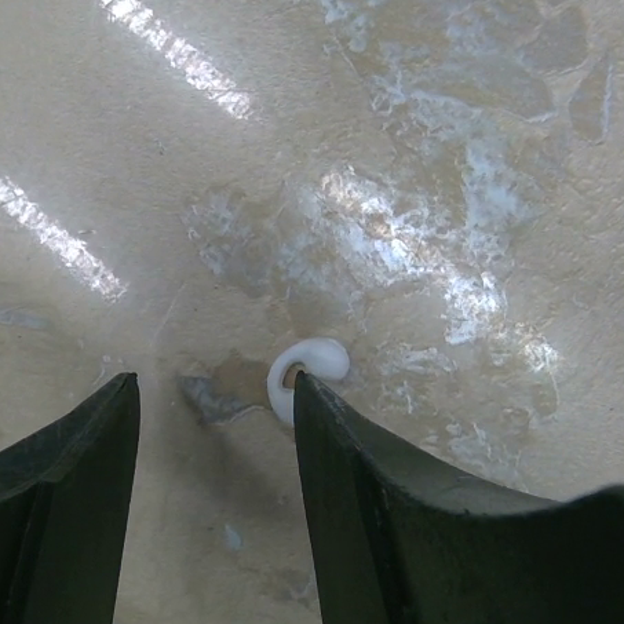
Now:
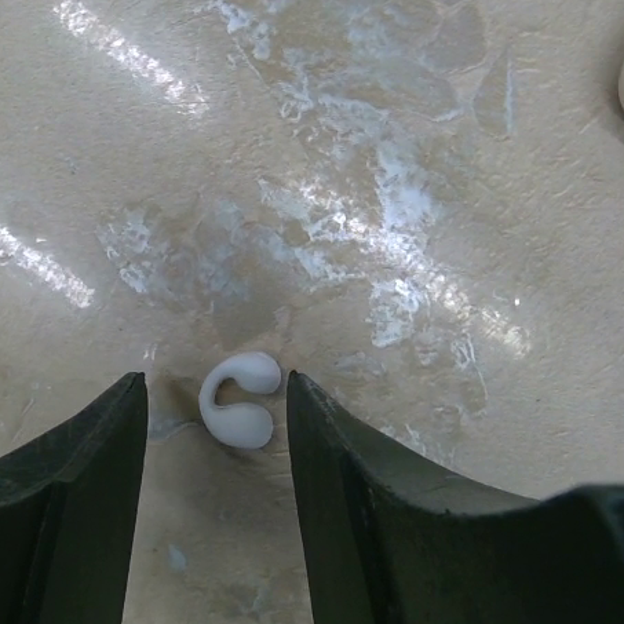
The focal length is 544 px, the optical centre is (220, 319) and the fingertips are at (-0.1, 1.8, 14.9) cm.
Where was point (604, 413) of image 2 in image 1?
out of view
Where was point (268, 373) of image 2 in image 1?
[337, 361]
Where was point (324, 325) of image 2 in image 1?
[398, 319]
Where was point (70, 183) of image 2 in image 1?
[158, 164]
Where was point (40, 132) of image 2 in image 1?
[132, 112]
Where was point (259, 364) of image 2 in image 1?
[329, 352]
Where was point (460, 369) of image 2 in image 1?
[533, 372]
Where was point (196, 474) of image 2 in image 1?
[258, 457]
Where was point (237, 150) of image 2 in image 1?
[325, 140]
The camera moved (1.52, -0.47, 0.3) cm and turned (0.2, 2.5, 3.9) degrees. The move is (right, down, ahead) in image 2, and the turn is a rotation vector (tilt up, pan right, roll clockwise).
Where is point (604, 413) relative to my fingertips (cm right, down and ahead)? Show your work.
In image 1: out of view, so can't triangulate
Depth by eye ~ 15.6 cm
Right of the camera ~ 11.2 cm
Down from the camera ~ 2.7 cm
From the fingertips = (right, down, depth) - fingertips = (11.2, 2.7, 15.6) - (-0.1, 1.8, 14.9) = (11.3, 0.9, 0.7) cm
If I closed now, would that point be between the fingertips? no
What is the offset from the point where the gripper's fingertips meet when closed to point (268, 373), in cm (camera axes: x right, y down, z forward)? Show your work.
In image 1: (337, 361)
Lens distortion: small
Without the rotation = (337, 361) rotated by (-0.2, -2.5, -3.9) degrees = (315, 355)
Parallax in x = 315 - 268 = 47 px
Pixels from centre = 315 - 220 = 95 px
Depth = (focal length * move right - pixels from centre * move ahead) / parallax = (544 * 1.52 - 95 * 0.3) / 47 = (826.88 - 28.5) / 47 = 798.38 / 47 = 17.0 cm
Right of the camera = (x - centre x) * depth / focal length = (268 - 220) * 17.0 / 544 = 1.5 cm
Down from the camera = (y - centre y) * depth / focal length = (373 - 319) * 17.0 / 544 = 1.7 cm
From the fingertips = (right, down, depth) - fingertips = (1.5, 1.7, 17.0) - (-0.1, 1.8, 14.9) = (1.6, -0.1, 2.1) cm
If I closed now, would that point be between the fingertips? maybe
